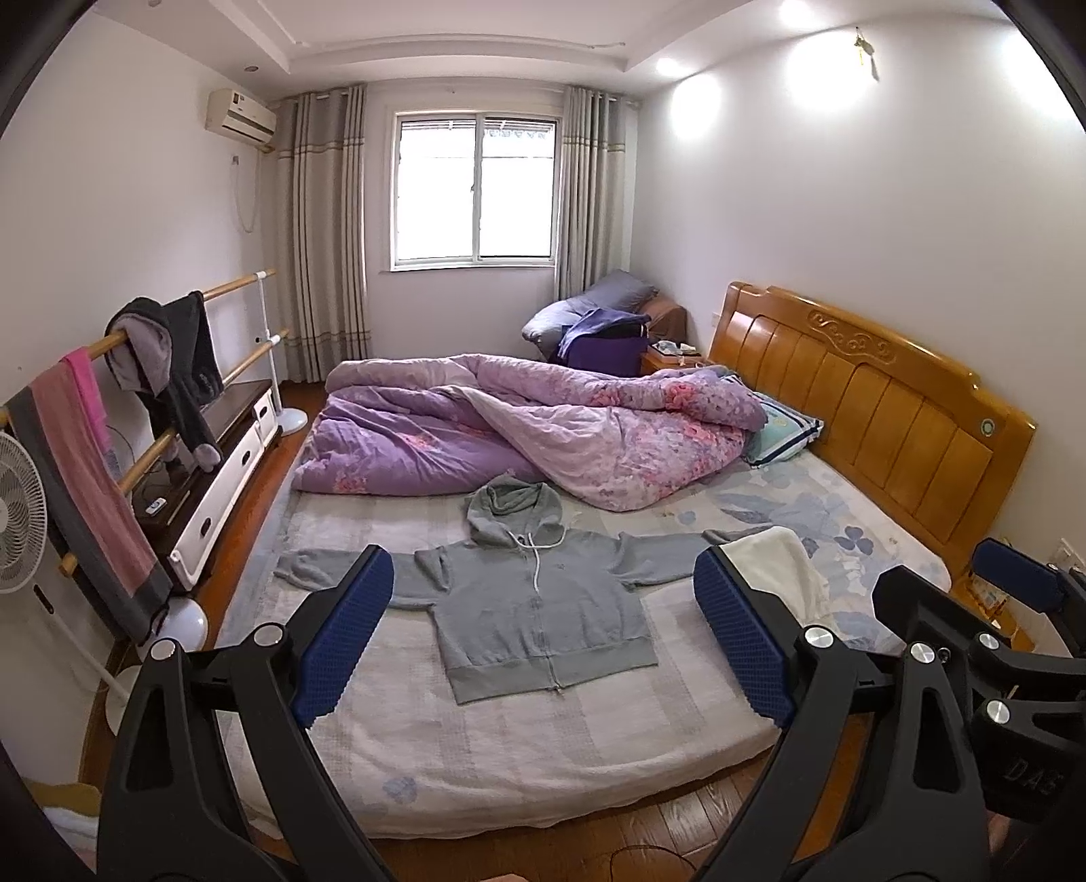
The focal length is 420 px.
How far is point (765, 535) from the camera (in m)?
0.866
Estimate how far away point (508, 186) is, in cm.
326.7
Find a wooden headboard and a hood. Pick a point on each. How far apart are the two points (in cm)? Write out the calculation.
Wooden headboard: pixel (820, 347), depth ≈ 154.4 cm
Hood: pixel (507, 507), depth ≈ 119.2 cm
Difference in the image plane ≈ 148.5 cm
Depth difference = 154.4 - 119.2 = 35.2 cm
Distance = √(difference in the image plane² + depth difference²) = √(148.5² + 35.2²) = 152.6 cm
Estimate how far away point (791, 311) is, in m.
1.719
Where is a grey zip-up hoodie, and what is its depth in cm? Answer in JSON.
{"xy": [529, 604], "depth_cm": 89.8}
